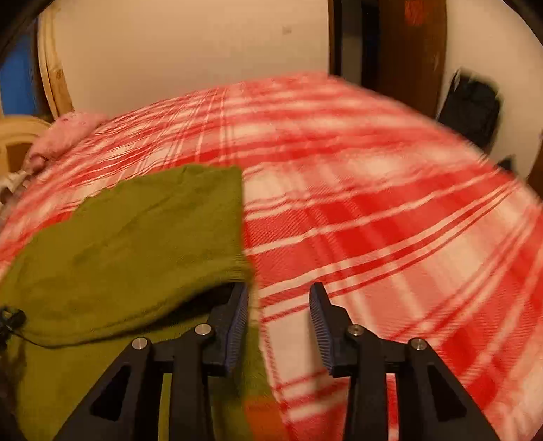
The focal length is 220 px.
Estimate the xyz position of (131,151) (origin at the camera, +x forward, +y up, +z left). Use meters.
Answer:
(0.393, 0.157, 0.312)

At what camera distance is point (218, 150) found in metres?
0.301

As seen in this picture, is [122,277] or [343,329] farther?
[122,277]

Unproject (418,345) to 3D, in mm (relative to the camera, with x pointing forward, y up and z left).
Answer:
(60, -49, -58)

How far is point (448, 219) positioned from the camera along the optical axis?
175 mm

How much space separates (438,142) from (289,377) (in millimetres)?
472

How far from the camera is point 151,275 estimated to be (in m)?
0.145

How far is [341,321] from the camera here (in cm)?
8.3

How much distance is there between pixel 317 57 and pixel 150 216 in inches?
89.86

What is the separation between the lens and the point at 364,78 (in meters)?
3.090

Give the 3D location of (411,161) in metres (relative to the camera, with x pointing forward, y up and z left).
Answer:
(0.263, 0.090, -0.206)

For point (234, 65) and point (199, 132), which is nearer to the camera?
point (199, 132)

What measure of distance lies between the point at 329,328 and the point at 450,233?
178 mm

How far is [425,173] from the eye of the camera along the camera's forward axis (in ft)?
0.785

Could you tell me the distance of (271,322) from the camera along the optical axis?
12.5 centimetres

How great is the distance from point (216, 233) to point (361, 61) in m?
4.366

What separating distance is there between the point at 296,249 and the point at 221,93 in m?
0.811

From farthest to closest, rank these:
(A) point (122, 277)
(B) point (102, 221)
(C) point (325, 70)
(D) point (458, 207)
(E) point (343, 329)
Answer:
(C) point (325, 70) > (B) point (102, 221) > (D) point (458, 207) > (A) point (122, 277) > (E) point (343, 329)

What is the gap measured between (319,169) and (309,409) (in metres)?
0.240

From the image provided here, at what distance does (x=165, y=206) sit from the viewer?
0.669 feet

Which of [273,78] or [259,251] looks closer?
[259,251]

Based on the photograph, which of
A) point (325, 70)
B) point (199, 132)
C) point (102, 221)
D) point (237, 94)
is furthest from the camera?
point (325, 70)

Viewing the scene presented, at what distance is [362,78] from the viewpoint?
314.0 centimetres
